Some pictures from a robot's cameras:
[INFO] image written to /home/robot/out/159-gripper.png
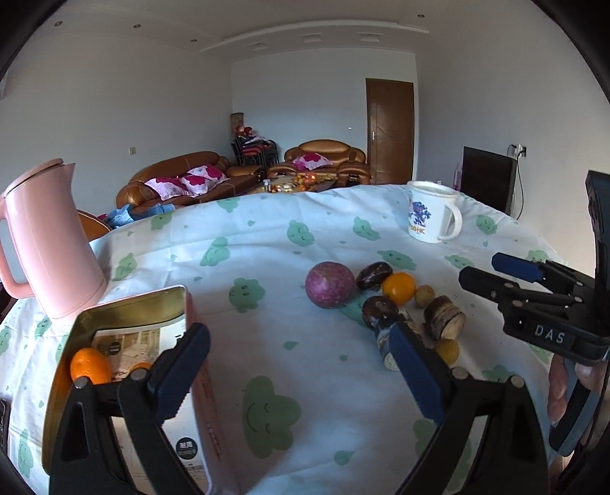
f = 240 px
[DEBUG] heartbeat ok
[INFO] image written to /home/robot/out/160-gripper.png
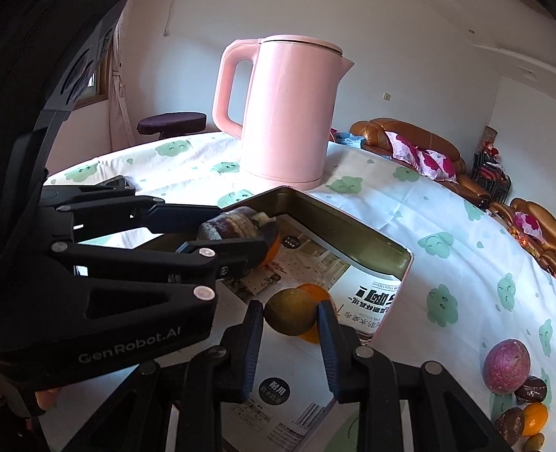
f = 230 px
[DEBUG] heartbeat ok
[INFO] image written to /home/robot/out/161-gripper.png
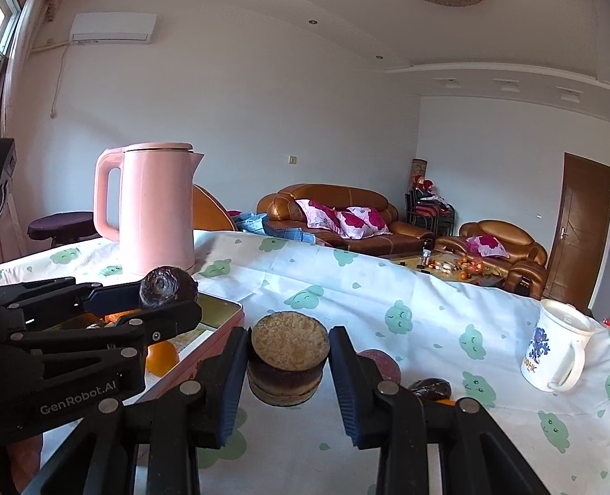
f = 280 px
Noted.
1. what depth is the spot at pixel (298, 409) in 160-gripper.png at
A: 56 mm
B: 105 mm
B
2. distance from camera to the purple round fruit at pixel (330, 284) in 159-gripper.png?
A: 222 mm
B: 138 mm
A
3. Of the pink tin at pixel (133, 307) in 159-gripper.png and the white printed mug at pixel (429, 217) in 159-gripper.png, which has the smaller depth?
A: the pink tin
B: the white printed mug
A
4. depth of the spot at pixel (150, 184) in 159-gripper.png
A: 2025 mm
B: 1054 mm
A
